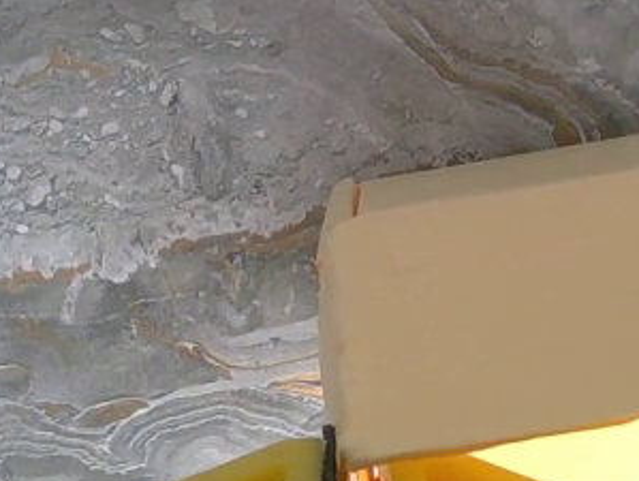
Can you tell how far pixel (33, 454) is from the camera in centimeters?
21 centimetres or so.
What's the 3D distance pixel (347, 28) to pixel (469, 148) in centimeters?
Approximately 4 centimetres.
Which one is more distant from the lens: pixel (347, 28) or pixel (533, 227)?
Pixel (347, 28) is deeper.
What's the distance from my viewpoint to pixel (272, 28) in centimeters?
The camera is 21 centimetres from pixel (272, 28).
depth from camera for pixel (28, 50)
(in centimeters)
The depth is 20 centimetres.
Camera distance of pixel (263, 144) in centimeters?
21 centimetres.
